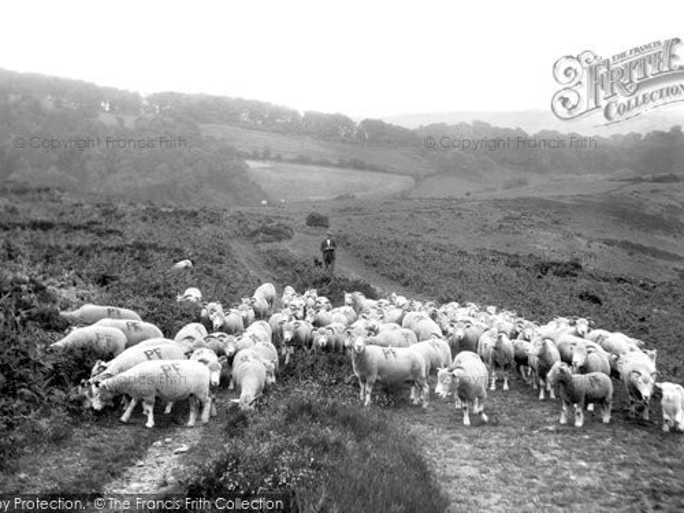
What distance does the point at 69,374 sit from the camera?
11735mm

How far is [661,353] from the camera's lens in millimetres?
20335

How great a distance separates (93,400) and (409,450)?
6.05 m

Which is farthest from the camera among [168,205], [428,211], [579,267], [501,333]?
[428,211]

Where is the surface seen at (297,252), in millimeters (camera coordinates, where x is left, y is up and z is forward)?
(3083, 281, 38654)

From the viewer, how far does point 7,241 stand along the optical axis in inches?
859

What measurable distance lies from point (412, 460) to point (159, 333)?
854 centimetres

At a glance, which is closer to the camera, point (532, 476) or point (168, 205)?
point (532, 476)

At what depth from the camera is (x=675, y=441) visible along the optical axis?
37.3ft

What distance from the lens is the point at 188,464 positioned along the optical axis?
9073 mm

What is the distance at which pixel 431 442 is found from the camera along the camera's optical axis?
36.0 ft

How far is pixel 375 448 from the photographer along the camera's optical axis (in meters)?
9.12

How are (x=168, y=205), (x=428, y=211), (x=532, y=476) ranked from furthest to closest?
(x=428, y=211) → (x=168, y=205) → (x=532, y=476)

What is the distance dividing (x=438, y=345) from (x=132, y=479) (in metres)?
8.75

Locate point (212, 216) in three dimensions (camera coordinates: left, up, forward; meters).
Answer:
(11.36, 3.48, 48.92)

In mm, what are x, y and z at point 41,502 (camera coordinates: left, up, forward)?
(3928, -3220, 7233)

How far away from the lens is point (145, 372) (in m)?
11.0

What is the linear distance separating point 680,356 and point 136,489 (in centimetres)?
1925

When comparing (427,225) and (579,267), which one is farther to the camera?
(427,225)

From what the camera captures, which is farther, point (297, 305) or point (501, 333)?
point (297, 305)

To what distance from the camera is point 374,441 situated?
9500mm

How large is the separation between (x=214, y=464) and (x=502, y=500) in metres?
4.48

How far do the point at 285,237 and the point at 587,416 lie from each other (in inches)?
1312
